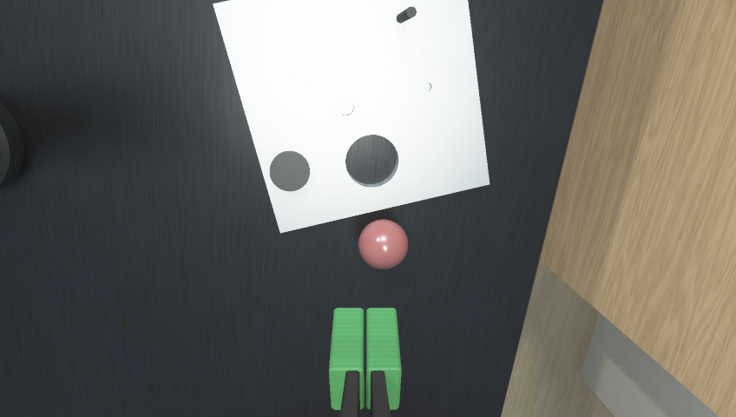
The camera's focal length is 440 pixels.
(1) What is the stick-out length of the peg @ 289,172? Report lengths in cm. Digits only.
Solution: 0.7
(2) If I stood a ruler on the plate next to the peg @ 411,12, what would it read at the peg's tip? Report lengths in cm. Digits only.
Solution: 4.1
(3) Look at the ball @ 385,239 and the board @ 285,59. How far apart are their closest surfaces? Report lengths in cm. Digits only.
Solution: 0.8
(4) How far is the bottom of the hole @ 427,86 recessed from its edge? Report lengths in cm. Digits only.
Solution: 0.5
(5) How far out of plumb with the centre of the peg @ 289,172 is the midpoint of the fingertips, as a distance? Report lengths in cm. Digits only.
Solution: 3.7
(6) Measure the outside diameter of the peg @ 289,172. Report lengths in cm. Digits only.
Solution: 3.2
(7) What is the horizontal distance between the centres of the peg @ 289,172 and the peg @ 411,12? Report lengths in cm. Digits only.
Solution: 14.7
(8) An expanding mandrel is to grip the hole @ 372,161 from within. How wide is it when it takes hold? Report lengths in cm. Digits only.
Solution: 4.5
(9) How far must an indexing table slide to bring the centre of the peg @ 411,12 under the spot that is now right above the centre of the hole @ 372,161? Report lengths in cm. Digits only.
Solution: 11.3
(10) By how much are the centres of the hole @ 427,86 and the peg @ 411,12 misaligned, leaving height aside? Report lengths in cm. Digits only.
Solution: 5.6
